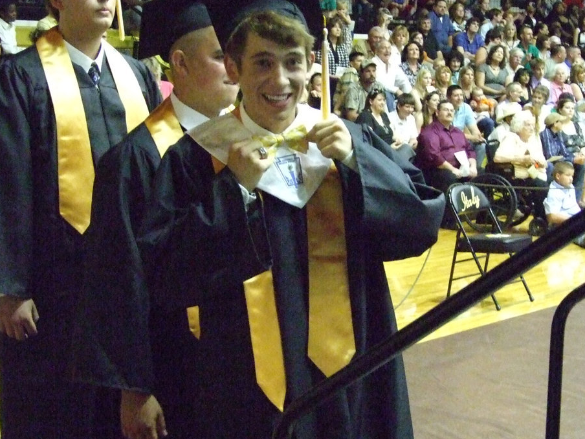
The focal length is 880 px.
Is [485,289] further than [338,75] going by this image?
No

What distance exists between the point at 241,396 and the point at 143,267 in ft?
1.04

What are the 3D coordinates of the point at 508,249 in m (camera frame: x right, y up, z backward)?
(1.35, -0.19, -5.44)

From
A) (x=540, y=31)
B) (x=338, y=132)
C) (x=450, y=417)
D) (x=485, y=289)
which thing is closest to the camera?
(x=485, y=289)

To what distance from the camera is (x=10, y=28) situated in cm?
810

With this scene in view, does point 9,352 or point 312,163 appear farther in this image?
point 9,352

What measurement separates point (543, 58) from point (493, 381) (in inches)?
319

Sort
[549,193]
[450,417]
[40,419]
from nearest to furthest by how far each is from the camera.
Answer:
[40,419]
[450,417]
[549,193]

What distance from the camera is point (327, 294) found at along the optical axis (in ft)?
5.69

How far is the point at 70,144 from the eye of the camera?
2352mm

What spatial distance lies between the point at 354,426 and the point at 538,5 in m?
13.4

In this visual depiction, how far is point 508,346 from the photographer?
14.3 ft

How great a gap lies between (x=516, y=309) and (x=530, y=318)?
0.96 feet

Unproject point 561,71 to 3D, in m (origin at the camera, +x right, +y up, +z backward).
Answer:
(3.12, 1.72, -10.09)

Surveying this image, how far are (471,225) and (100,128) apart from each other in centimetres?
400

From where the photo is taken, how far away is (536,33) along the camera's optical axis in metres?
12.5

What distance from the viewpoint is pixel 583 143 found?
858cm

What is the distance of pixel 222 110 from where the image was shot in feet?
6.89

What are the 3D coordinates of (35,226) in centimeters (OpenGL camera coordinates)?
(-67, -2, -234)

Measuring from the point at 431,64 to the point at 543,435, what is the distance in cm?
700

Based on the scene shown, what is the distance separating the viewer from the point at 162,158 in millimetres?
1820

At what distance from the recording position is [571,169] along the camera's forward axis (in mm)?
7676

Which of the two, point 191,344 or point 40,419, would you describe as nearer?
point 191,344
